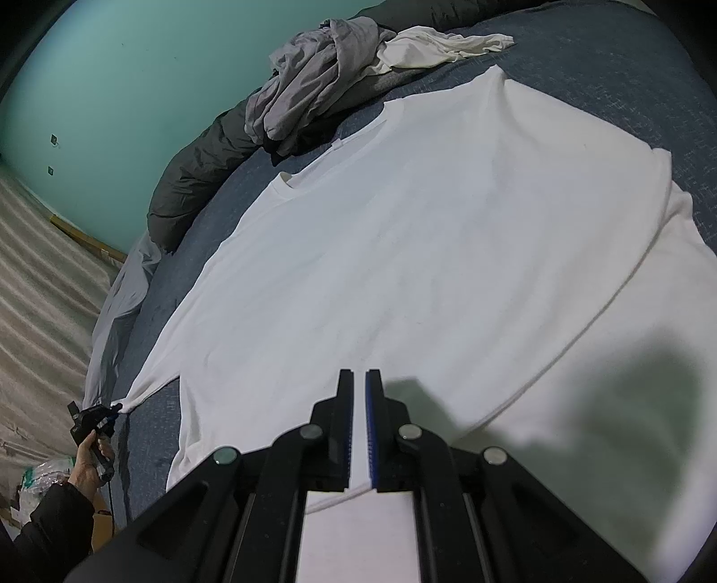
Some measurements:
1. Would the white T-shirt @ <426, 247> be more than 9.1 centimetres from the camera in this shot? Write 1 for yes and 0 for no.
1
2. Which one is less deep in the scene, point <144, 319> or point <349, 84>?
point <349, 84>
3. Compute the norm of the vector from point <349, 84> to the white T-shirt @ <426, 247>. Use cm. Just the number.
40
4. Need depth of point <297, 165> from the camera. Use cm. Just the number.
41
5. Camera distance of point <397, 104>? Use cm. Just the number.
27
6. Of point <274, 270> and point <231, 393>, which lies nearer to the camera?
point <231, 393>
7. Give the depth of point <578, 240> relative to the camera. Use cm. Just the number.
10
